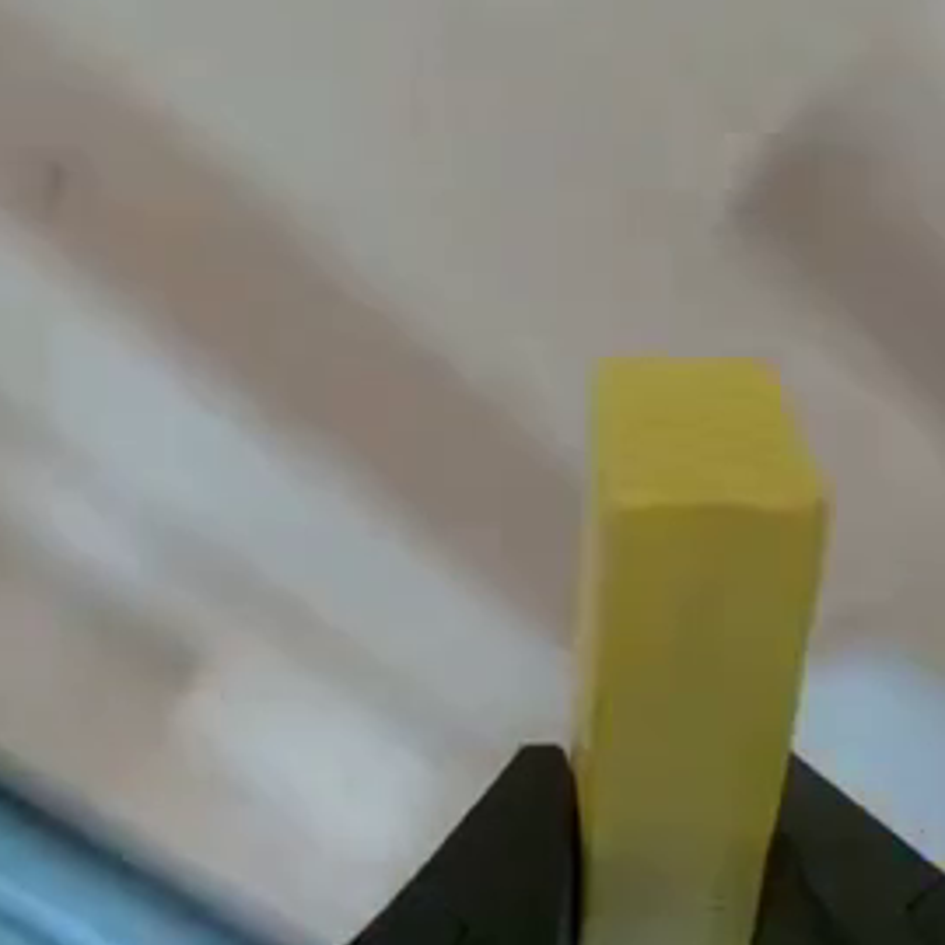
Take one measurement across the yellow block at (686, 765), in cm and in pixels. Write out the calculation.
Physical size ≈ 1.5 cm
Edges: (575, 759), (781, 771)
Apparent size = sqrt((781 - 575)^2 + (771 - 759)^2) = 206 px
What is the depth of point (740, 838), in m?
0.081
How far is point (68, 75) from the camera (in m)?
0.190
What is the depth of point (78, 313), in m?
0.216
